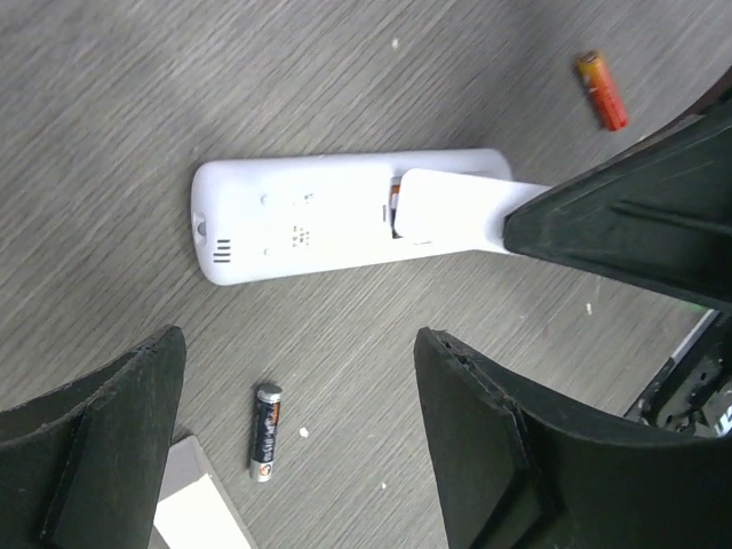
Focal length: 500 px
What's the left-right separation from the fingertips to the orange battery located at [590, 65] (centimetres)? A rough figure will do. About 14 centimetres right, I think.
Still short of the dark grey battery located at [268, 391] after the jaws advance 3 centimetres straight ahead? No.
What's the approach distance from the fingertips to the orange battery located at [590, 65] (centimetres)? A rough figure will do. 15 centimetres ahead.
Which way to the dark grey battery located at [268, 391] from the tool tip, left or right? Left, that's it.
